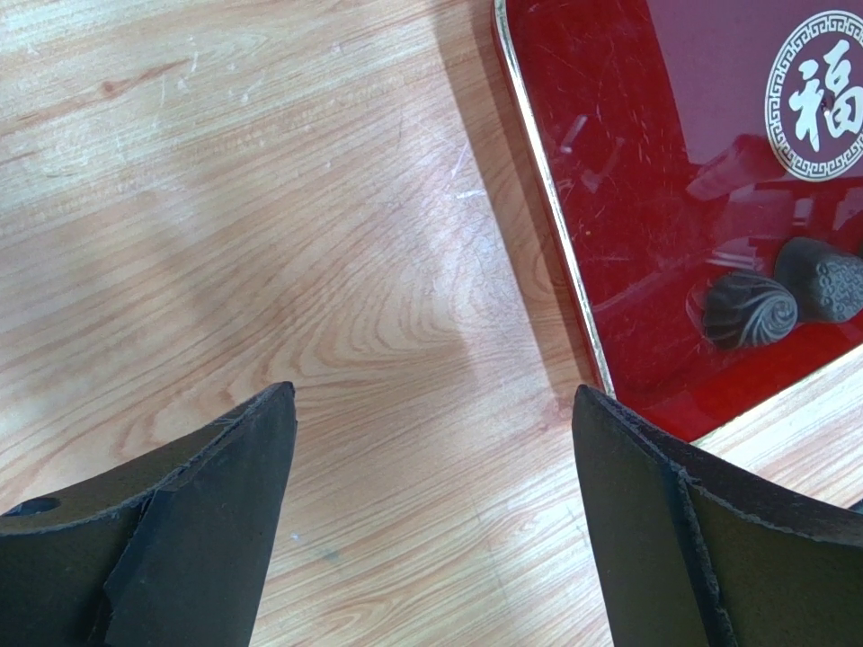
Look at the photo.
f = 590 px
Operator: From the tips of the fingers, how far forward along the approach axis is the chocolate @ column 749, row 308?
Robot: Roughly 4.9 centimeters ahead of the tips.
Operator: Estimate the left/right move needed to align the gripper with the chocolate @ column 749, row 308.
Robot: Roughly 10.5 centimeters to the right for the chocolate @ column 749, row 308.
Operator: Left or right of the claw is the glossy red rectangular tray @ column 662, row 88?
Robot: Should be right.
